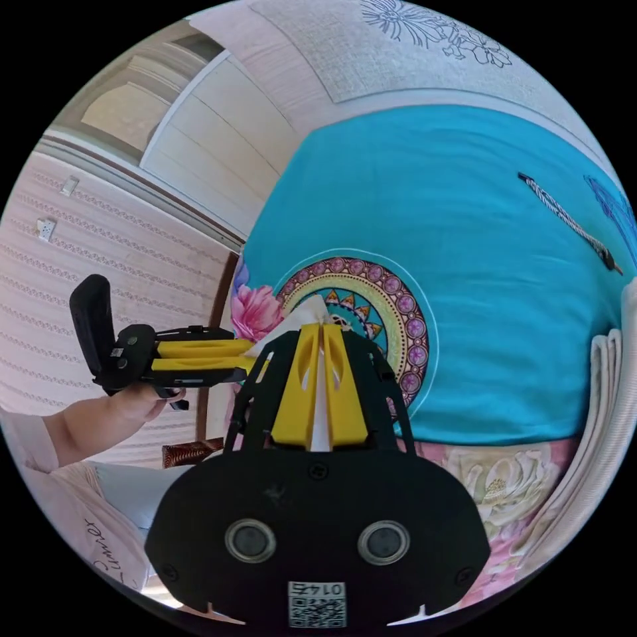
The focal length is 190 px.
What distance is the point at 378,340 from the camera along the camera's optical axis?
14.8 centimetres

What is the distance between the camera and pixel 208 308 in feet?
3.905

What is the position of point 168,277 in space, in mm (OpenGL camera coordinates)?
(-925, 284, -896)

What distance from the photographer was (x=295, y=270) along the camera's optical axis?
0.668 ft

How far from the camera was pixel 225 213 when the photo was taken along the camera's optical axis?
0.922 meters

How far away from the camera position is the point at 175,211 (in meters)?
0.789

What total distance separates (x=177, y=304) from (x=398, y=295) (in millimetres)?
1287

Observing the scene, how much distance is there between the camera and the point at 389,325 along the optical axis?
146 millimetres

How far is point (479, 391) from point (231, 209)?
1.232m

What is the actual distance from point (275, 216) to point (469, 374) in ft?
0.948

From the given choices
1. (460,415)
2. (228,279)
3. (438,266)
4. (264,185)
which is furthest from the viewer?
(228,279)

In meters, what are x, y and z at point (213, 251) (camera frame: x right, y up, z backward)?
(-0.750, 0.511, -1.133)

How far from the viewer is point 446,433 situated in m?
0.105

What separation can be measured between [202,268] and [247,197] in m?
0.585

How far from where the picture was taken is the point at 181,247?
0.920 metres

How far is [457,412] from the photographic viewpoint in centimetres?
10.6

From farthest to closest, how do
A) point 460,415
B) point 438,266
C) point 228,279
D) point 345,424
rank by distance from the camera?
1. point 228,279
2. point 438,266
3. point 460,415
4. point 345,424

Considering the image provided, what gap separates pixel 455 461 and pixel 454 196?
23.9cm

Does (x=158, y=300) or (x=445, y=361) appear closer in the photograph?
(x=445, y=361)

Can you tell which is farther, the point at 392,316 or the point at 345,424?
the point at 392,316

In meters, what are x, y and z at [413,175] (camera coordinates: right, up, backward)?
(0.106, 0.169, -0.156)

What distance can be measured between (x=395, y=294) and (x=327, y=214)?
12.7cm

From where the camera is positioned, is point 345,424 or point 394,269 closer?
point 345,424
